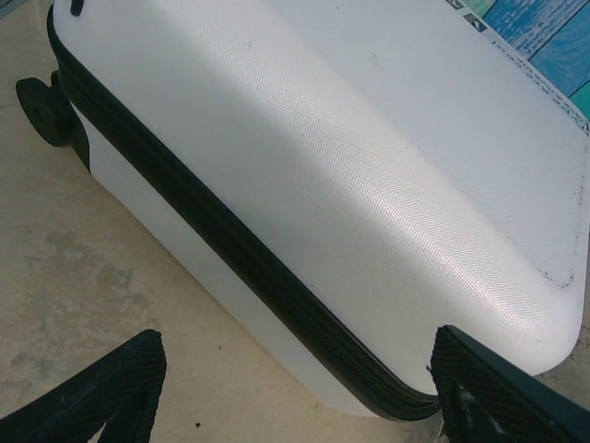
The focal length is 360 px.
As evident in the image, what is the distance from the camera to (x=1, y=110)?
1.063ft

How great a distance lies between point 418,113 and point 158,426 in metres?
0.266

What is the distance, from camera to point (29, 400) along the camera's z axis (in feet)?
0.762

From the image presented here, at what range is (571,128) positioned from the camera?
27.2 centimetres

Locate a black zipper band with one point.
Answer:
[249, 268]

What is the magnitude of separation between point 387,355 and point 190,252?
0.159 meters

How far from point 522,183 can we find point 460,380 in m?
0.155

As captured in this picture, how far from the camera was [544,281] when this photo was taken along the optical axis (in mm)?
162

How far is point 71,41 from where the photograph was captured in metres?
0.216

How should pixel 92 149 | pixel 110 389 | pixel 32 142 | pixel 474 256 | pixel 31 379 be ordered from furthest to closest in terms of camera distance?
pixel 32 142, pixel 92 149, pixel 31 379, pixel 474 256, pixel 110 389

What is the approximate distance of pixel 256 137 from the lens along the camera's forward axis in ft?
0.588

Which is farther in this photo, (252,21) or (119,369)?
(252,21)

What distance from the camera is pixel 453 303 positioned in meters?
0.163

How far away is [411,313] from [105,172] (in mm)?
247

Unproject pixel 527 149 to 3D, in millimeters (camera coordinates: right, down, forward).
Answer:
(142, -44, 219)

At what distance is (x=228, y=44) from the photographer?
0.170m

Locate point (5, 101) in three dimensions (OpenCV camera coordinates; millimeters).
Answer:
(-270, -111, 329)

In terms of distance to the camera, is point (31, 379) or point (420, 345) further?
point (31, 379)
